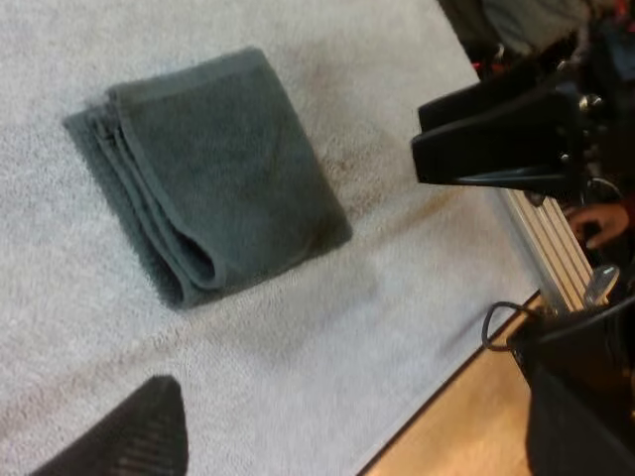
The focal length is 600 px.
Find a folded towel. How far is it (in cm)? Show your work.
Pixel: (214, 174)
Endpoints: (159, 77), (260, 280)
Apparent size = sqrt((260 - 159)^2 + (280 - 77)^2) = 227 px
Physical size: about 14.8 cm
Distance from the camera = focal length * physical size / apparent size = 600 * 14.8 / 227 = 39.1 cm
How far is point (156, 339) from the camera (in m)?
0.343
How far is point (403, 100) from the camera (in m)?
0.555
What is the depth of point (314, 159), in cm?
45.3
